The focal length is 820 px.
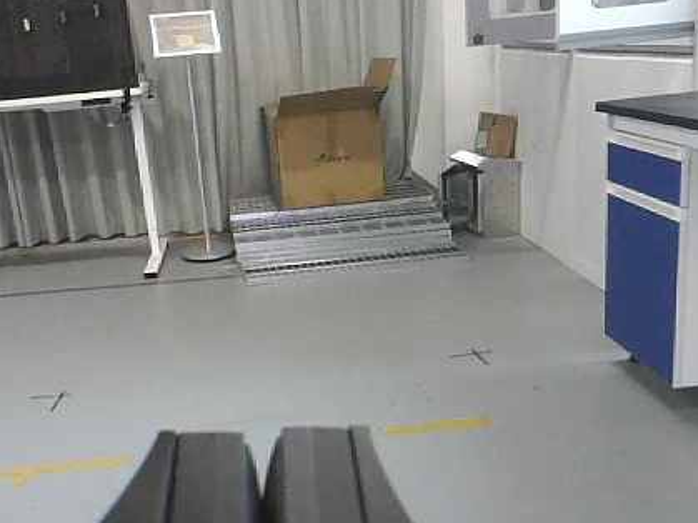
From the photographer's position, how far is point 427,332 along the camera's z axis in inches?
110.47

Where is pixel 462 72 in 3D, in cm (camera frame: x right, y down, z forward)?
(56.1, -94.8, 423.6)

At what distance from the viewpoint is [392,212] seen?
384.5 centimetres

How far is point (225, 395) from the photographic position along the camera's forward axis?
2384 mm

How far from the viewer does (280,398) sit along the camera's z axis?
234.5 cm

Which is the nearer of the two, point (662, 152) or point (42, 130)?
point (662, 152)

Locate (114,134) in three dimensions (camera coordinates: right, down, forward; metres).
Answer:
(-1.195, -0.653, 4.116)

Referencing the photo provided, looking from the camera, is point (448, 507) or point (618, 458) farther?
point (618, 458)

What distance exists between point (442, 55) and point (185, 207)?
151.4cm

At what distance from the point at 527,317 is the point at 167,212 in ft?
6.998

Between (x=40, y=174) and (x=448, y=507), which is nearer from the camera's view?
(x=448, y=507)

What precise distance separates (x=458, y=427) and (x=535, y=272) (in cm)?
137.5

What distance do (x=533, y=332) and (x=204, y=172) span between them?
209.0cm

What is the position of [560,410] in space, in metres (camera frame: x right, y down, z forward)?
(0.550, 0.392, 2.230)

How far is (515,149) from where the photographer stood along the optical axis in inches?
155.24

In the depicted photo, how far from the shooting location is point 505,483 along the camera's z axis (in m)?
1.886

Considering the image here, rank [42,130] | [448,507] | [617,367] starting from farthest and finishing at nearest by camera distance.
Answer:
[42,130], [617,367], [448,507]

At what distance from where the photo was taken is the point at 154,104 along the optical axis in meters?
4.134

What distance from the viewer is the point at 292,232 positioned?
3.693m

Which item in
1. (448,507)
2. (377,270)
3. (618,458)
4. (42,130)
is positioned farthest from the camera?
(42,130)

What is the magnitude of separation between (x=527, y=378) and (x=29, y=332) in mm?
1798

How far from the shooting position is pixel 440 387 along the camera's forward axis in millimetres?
2386

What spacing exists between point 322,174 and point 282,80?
2.444ft
